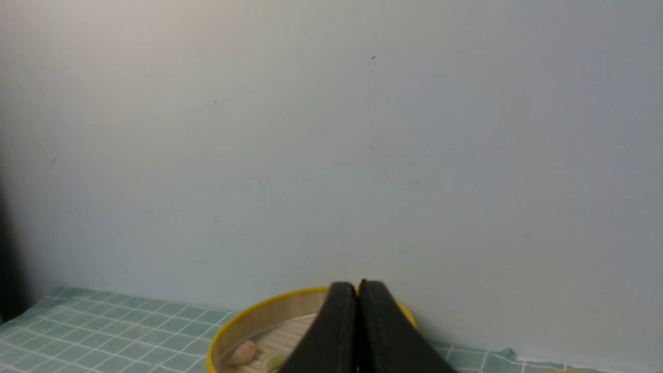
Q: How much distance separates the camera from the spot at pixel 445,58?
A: 0.558 metres
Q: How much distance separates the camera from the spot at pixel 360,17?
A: 0.588 metres
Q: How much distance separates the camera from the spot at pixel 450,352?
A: 0.640 metres
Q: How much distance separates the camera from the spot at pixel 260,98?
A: 0.686 metres
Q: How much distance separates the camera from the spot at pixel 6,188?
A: 1.044 metres
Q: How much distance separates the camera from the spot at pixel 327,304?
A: 0.101 metres
